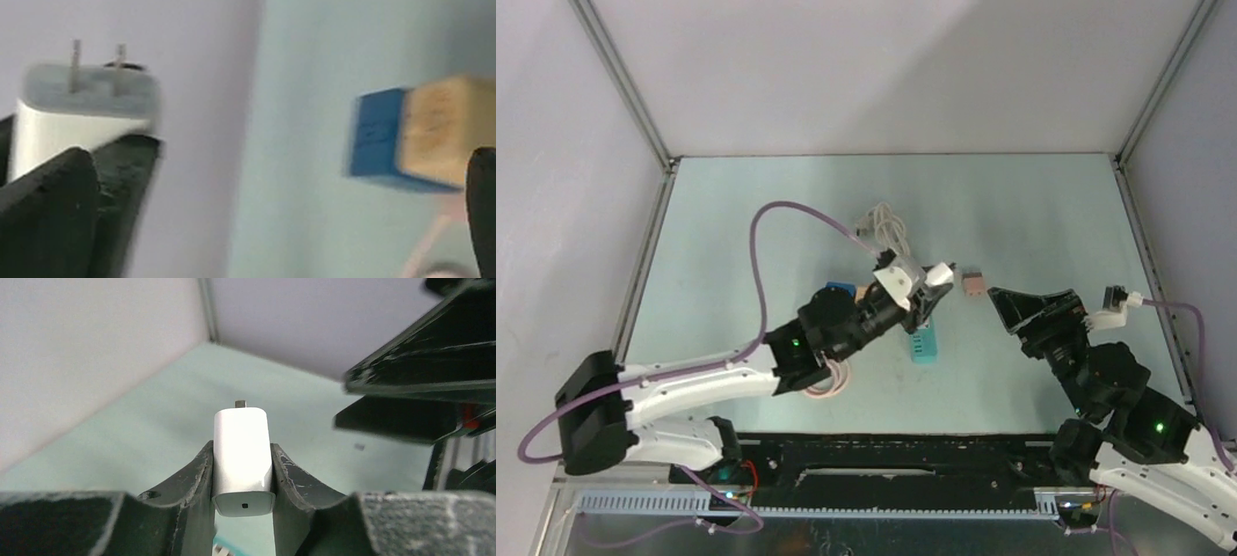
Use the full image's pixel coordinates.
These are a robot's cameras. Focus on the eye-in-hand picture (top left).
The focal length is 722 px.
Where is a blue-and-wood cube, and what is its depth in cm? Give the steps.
Pixel: (455, 133)
Opposite edges: (455, 77), (455, 189)
Size in the image = 189 - 77 = 112 px
Actual size ≈ 6.4 cm
Distance = focal length × actual size / size in the image = 722 × 6.4 / 112 = 41.3 cm
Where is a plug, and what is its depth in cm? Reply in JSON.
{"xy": [79, 112], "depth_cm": 20.3}
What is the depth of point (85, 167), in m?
0.14
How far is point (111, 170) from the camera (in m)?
0.21
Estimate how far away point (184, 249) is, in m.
0.92
